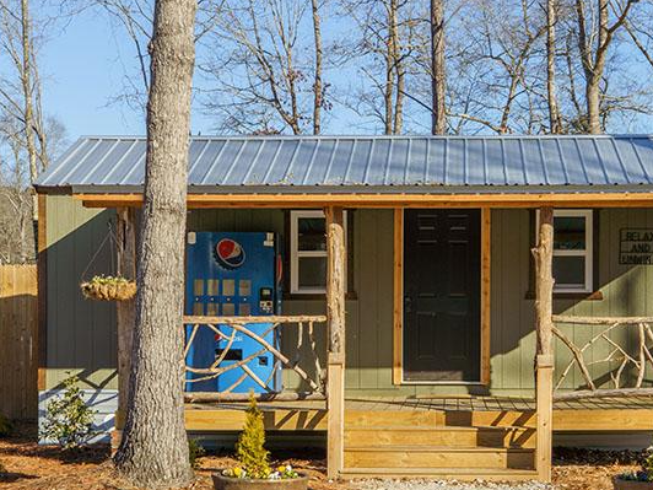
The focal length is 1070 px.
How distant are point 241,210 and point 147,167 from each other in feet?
8.57

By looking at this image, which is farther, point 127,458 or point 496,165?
point 496,165

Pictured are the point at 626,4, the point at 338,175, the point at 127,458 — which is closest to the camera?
the point at 127,458

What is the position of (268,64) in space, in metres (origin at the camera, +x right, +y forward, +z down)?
(-1.25, 24.10, -3.94)

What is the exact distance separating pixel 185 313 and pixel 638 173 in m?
4.57

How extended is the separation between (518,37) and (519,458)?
1628 centimetres

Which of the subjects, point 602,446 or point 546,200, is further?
point 602,446

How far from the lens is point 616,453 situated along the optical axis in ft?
33.9

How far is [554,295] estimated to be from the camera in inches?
413

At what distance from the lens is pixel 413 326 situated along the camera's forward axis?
10633 mm

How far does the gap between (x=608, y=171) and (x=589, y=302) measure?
4.32 feet

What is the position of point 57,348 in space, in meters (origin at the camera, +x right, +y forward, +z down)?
(-2.64, 10.84, 1.03)

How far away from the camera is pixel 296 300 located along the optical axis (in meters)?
10.7

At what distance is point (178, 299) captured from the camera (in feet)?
27.3

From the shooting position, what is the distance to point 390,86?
23.3m

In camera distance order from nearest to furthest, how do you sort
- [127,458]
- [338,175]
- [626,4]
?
[127,458], [338,175], [626,4]

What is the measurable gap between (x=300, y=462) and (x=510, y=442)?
2053mm

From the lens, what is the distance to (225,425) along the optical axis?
361 inches

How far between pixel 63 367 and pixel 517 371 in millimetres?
4469

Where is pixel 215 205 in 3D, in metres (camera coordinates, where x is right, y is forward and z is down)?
(-0.93, 9.27, -0.33)

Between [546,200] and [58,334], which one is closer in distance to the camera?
[546,200]

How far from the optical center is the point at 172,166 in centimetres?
831

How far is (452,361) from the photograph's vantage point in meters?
10.6
